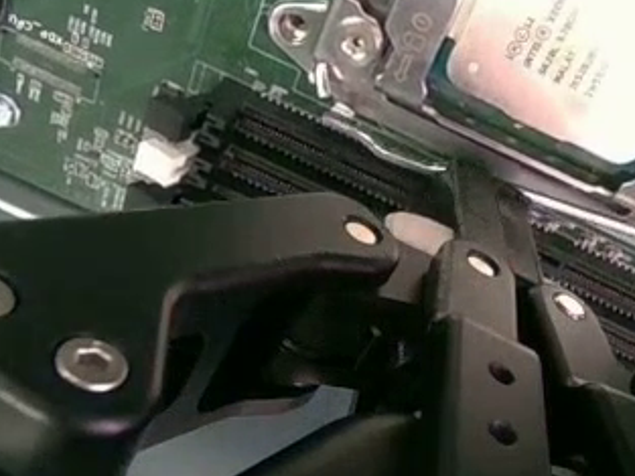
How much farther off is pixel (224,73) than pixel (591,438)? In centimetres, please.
6.7 centimetres
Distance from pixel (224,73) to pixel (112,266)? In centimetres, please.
8.3 centimetres
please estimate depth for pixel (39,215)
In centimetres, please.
18.9 centimetres
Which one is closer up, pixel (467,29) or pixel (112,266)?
pixel (112,266)
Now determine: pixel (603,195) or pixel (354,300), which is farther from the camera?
pixel (603,195)
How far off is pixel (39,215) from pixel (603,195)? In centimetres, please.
12.3 centimetres
